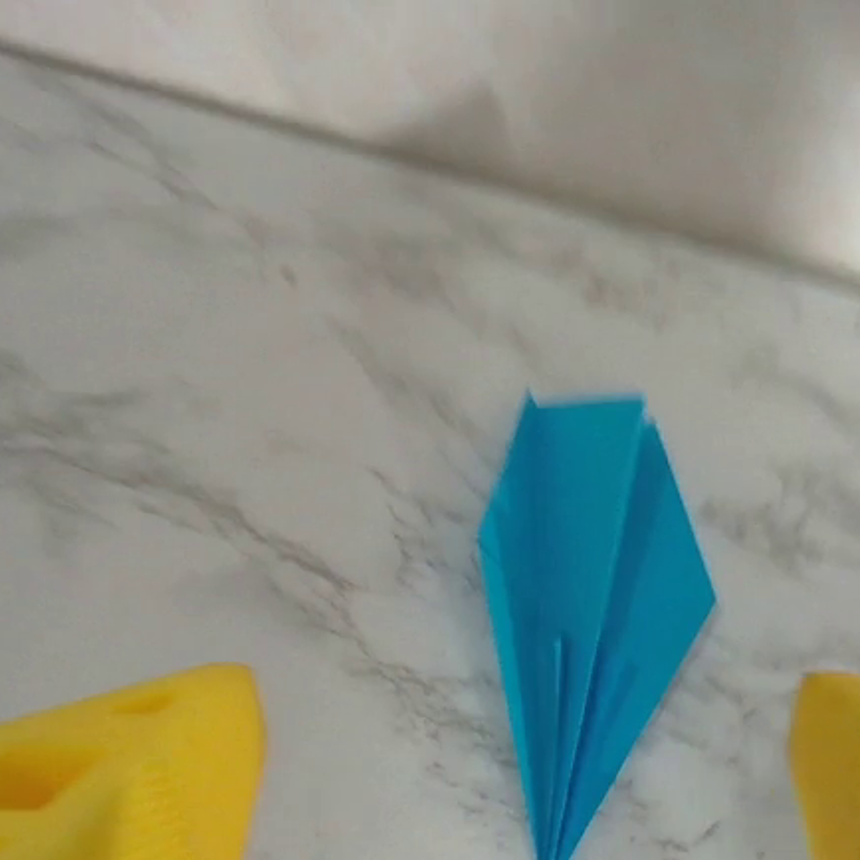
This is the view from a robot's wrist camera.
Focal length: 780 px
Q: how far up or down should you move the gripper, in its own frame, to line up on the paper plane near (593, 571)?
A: Down by 11.7 cm
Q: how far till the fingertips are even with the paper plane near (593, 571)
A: 18.3 cm
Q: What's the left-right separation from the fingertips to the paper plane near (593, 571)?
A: Right by 2.6 cm
